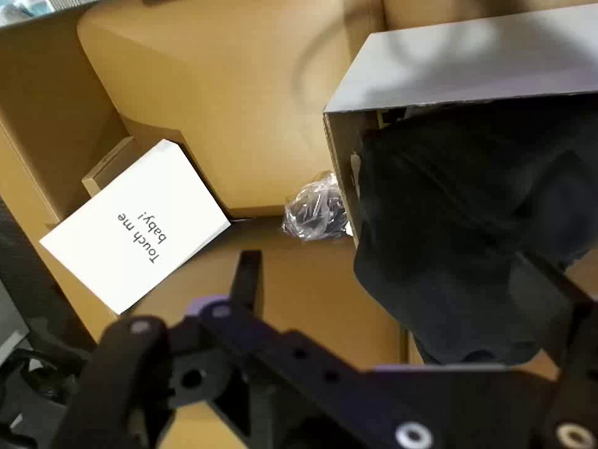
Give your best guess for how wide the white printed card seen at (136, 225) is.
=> About 312mm.
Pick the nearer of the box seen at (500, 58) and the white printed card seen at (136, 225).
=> The box.
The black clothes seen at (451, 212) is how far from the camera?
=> About 536mm.
